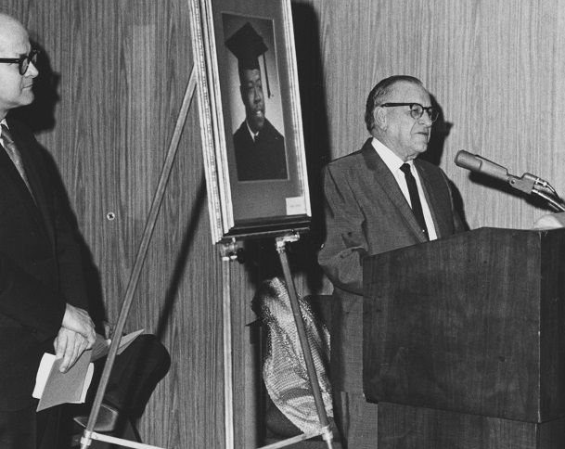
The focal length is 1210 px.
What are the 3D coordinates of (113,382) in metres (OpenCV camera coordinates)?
(-0.63, 0.59, 4.48)

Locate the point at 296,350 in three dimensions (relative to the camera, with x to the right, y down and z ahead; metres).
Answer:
(0.05, 0.47, 4.46)

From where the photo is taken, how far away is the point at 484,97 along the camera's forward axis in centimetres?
485

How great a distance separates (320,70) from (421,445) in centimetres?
239

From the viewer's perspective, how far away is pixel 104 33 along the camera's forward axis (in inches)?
202

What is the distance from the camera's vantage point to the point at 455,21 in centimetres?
487

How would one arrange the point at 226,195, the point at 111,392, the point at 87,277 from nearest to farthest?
the point at 226,195 < the point at 111,392 < the point at 87,277

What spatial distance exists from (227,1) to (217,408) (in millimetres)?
2600

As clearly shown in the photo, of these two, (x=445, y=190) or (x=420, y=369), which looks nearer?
(x=420, y=369)

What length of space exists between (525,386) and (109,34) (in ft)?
10.0

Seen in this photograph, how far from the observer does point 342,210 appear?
345cm

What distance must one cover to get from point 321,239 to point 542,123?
998mm

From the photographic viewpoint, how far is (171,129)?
505 centimetres

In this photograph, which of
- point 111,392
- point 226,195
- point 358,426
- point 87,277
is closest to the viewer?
point 226,195

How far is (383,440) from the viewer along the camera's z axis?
299 cm

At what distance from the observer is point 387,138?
358 centimetres

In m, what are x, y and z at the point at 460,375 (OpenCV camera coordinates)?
(0.41, 0.35, 2.74)

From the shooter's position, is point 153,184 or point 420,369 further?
point 153,184

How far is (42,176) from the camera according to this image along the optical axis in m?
3.15

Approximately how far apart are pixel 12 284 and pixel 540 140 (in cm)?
264

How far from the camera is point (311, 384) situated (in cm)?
288

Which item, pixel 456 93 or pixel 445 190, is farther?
pixel 456 93

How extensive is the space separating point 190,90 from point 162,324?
244 cm
